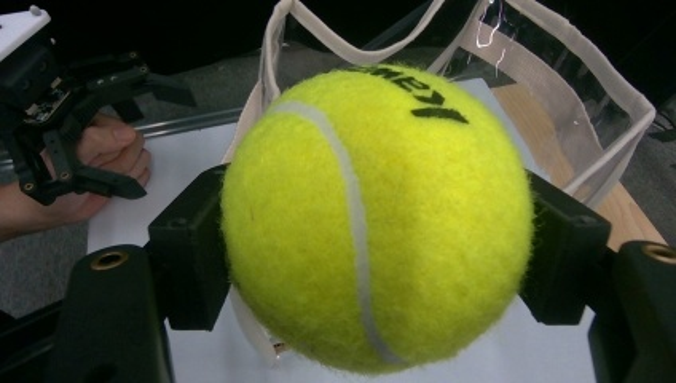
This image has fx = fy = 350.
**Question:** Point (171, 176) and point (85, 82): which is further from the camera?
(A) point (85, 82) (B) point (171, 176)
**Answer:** B

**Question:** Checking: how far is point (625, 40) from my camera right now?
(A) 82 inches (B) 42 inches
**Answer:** B

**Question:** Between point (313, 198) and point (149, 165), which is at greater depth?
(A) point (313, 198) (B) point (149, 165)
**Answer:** B

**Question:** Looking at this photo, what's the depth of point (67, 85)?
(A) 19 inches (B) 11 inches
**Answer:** B

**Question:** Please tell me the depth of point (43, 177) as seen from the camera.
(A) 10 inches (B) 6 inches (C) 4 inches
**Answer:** A

